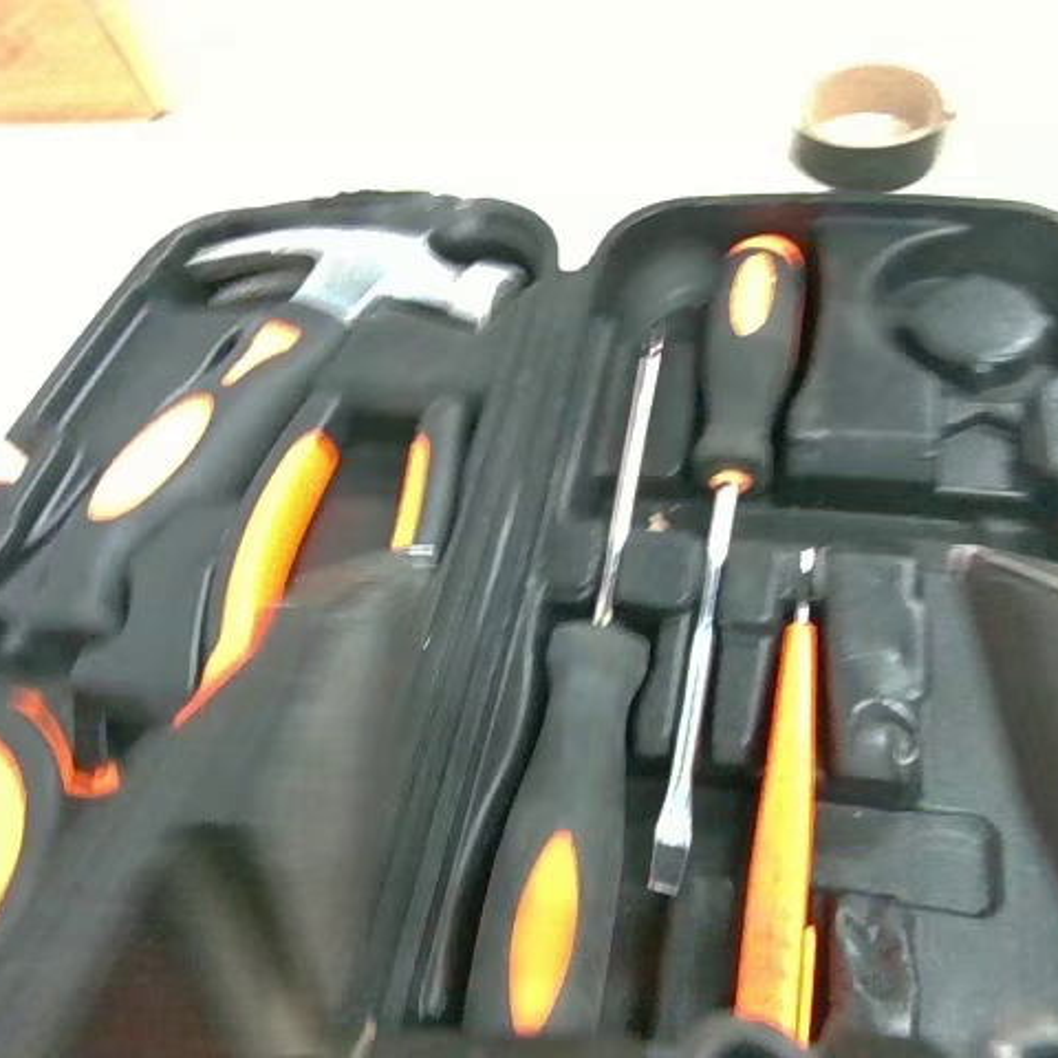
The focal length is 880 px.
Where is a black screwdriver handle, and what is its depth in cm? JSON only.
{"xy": [752, 325], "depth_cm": 22.0}
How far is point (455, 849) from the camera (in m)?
0.15
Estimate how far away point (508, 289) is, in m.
0.25
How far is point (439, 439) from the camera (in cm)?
20.8
